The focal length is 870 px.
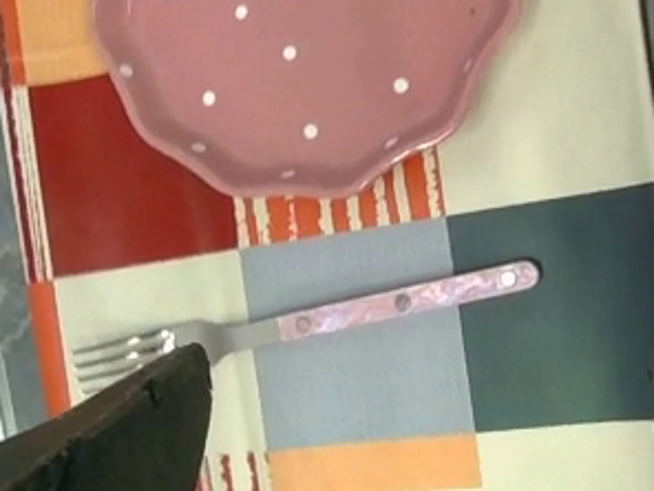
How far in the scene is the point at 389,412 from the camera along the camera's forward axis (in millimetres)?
374

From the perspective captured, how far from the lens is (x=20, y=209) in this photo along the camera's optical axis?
0.439m

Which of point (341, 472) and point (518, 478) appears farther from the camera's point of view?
point (341, 472)

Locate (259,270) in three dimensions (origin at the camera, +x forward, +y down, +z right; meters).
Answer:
(0.395, 0.011, -0.029)

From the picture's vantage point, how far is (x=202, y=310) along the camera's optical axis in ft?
1.335

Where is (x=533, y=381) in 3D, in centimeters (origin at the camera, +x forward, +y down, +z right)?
(34.9, 5.6, 8.5)

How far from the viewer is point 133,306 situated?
0.419 metres

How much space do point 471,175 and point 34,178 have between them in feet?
0.702

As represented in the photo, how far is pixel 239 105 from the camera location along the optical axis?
1.270 feet

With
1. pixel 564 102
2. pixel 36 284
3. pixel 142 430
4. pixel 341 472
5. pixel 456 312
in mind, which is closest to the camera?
pixel 142 430

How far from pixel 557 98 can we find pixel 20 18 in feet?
0.853

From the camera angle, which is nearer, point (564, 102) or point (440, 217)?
point (564, 102)

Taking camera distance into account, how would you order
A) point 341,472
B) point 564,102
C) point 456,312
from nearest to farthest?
1. point 564,102
2. point 456,312
3. point 341,472

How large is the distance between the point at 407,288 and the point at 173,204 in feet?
0.391

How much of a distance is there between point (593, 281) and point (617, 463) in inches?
2.90

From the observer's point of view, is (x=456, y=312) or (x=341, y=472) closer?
(x=456, y=312)

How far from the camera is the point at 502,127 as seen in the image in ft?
1.144

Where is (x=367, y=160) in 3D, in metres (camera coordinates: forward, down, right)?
(0.362, -0.035, 0.018)

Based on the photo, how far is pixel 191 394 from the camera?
14.2cm

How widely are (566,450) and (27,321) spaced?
270mm

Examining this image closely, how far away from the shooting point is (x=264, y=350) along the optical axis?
39.6 cm

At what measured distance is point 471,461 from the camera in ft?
1.184

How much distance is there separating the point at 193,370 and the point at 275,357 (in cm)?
25.0
